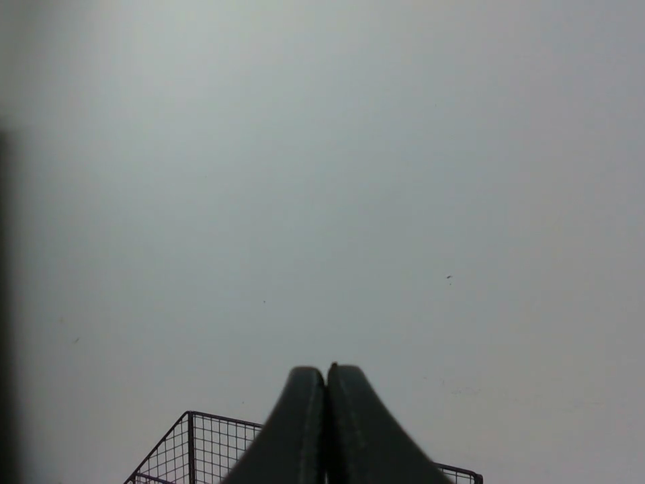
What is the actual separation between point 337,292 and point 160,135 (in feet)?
1.190

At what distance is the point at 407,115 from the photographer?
0.689 meters

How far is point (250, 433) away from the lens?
84.3 centimetres

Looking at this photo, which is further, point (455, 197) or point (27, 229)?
point (27, 229)

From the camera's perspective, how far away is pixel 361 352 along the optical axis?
741mm

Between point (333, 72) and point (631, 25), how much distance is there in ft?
1.035

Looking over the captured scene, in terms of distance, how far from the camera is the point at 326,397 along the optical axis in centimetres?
10.2

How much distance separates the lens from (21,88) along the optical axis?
3.461 feet

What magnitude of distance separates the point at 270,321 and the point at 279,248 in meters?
0.101

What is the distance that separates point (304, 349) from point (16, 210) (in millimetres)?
646

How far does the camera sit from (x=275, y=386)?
81.5 centimetres

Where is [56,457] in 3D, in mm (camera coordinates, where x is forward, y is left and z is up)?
(1086, 479, -389)

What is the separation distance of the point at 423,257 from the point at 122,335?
0.532 meters

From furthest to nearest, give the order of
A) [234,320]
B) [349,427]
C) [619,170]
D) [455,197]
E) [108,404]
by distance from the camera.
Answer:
[108,404] > [234,320] > [455,197] > [619,170] > [349,427]

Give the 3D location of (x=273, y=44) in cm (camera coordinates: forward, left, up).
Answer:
(77.6, 6.2, 24.9)

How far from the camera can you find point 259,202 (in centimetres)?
80.6

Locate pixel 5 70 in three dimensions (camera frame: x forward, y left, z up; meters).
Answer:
(1.078, 0.563, 0.303)

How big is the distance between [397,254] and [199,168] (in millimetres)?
323

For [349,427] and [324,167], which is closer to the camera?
[349,427]

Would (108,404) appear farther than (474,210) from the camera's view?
Yes

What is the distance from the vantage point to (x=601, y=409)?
604 mm

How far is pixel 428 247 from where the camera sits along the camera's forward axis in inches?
27.01

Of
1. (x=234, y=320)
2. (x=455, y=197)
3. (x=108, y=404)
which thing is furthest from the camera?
(x=108, y=404)
